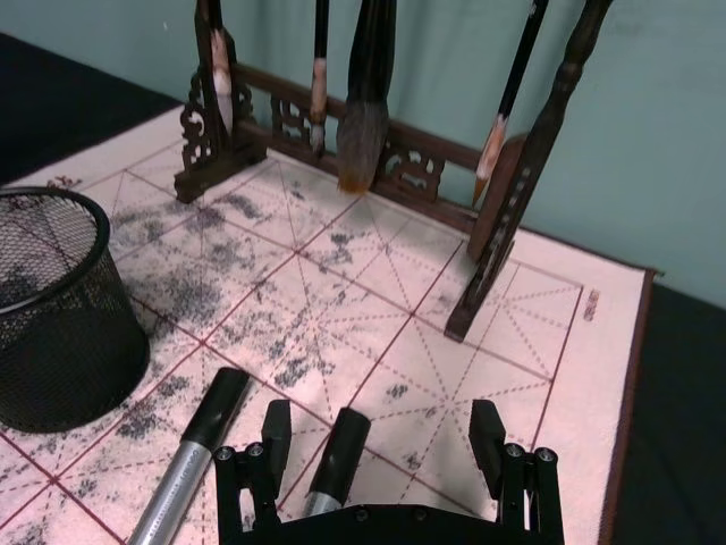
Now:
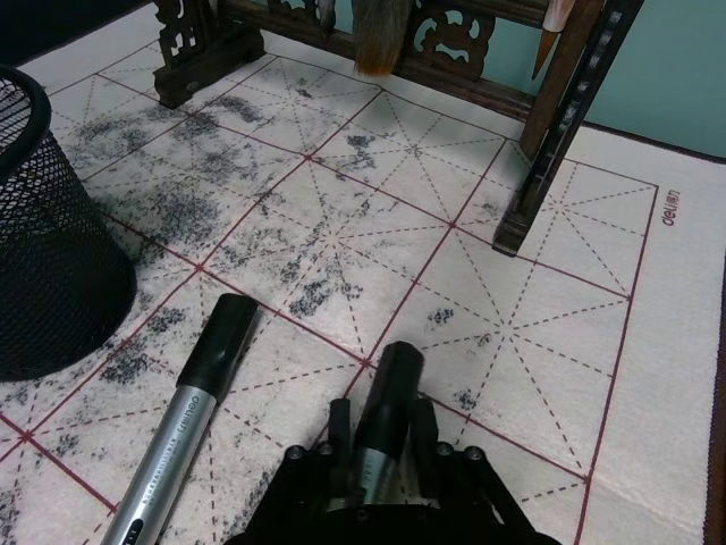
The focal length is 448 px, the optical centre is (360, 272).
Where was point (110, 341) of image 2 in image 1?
[126, 402]
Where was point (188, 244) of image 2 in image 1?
[195, 323]
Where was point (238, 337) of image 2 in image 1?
[232, 403]
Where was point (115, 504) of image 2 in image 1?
[123, 539]
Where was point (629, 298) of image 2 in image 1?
[551, 380]
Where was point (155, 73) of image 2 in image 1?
[176, 176]
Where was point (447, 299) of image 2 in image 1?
[403, 377]
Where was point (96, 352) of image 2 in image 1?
[114, 411]
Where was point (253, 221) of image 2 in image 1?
[249, 306]
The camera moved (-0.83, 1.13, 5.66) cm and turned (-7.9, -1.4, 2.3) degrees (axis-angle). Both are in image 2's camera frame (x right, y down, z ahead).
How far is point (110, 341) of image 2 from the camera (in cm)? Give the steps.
Match in image 1: (126, 402)
Lens distortion: small
Without the rotation = (126, 402) rotated by (7.9, 1.4, -2.3) degrees = (151, 345)
Parallax in x = 151 - 110 = 41 px
Pixels from centre = 151 - 360 = -209 px
Depth = (focal length · move right - pixels from centre · move ahead) / parallax = (448 · (-0.83) - (-209) · 5.66) / 41 = (-371.84 - (-1182.94)) / 41 = 811.1 / 41 = 19.8 cm
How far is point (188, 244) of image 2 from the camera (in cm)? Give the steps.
Match in image 1: (195, 323)
Lens distortion: small
Without the rotation = (195, 323) rotated by (7.9, 1.4, -2.3) degrees = (209, 267)
Parallax in y = 267 - 244 = 23 px
Pixels from centre = 267 - 272 = -5 px
Depth = (focal length · move down - pixels from centre · move ahead) / parallax = (448 · 1.13 - (-5) · 5.66) / 23 = (506.24 - (-28.3)) / 23 = 534.54 / 23 = 23.2 cm
